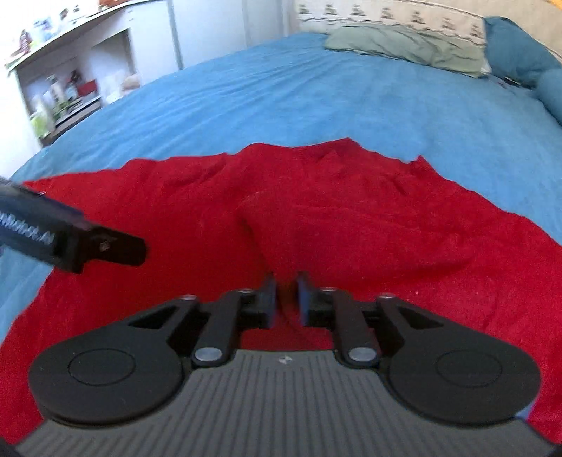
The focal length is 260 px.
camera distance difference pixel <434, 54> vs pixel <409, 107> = 31.0cm
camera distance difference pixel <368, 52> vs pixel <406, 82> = 28.9cm
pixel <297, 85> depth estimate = 41.1cm
